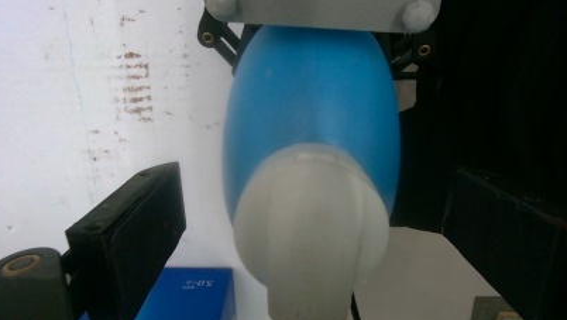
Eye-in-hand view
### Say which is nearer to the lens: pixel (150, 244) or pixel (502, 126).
Pixel (150, 244) is nearer.

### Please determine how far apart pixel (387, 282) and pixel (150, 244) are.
Just about 1623 millimetres.

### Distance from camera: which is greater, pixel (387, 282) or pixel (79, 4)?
Pixel (387, 282), I'd say.

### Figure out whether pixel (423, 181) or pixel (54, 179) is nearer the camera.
Going with pixel (54, 179).

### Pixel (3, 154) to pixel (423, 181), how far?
Estimated: 561 millimetres.

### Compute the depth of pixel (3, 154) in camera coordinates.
Around 334 millimetres.

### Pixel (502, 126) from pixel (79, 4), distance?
Roughly 468 millimetres in a straight line.

